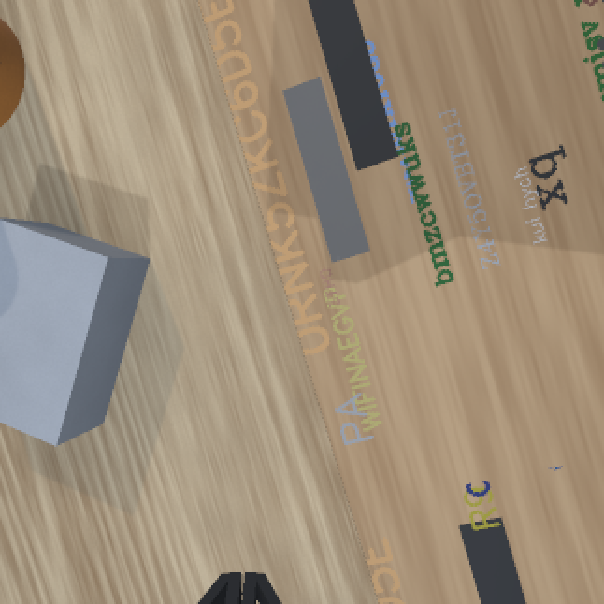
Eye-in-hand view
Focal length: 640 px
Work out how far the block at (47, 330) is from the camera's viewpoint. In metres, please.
In camera coordinates, the block at (47, 330) has a depth of 0.215 meters.
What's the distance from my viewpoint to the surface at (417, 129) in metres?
The surface at (417, 129) lies at roughly 0.220 meters from the camera.
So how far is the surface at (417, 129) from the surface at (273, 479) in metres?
The distance from the surface at (417, 129) to the surface at (273, 479) is 0.135 meters.
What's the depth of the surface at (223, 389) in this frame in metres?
The surface at (223, 389) lies at roughly 0.238 meters from the camera.
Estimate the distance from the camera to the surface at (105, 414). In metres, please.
The surface at (105, 414) has a depth from the camera of 0.248 meters.
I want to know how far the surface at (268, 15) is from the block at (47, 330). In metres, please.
In the real scene, the surface at (268, 15) and the block at (47, 330) are separated by 0.134 meters, point to point.
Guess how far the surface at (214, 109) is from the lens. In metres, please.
The surface at (214, 109) sits 0.233 meters from the camera.
